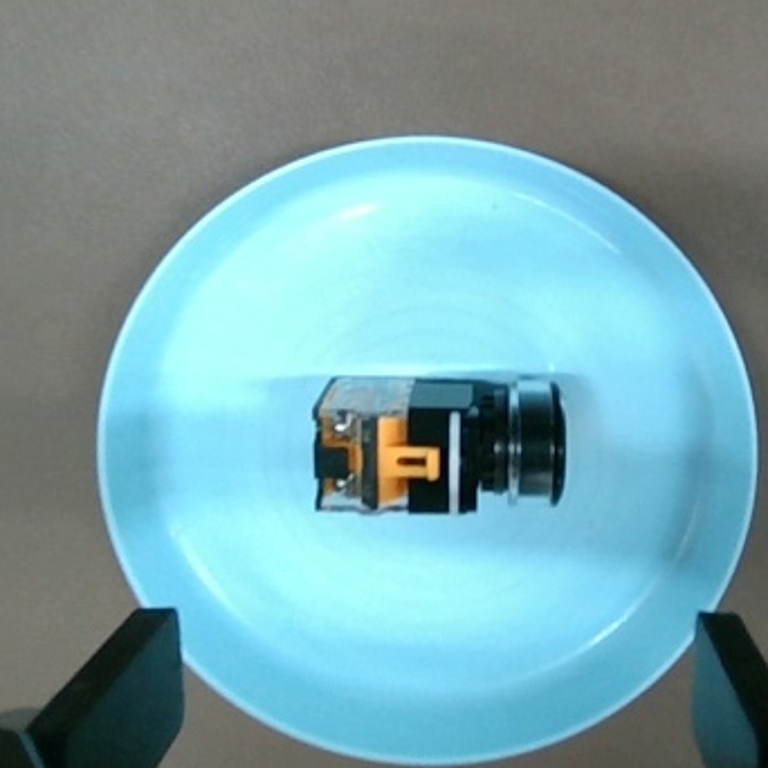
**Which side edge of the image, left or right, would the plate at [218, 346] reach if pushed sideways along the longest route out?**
right

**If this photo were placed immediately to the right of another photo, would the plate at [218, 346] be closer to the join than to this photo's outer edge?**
yes

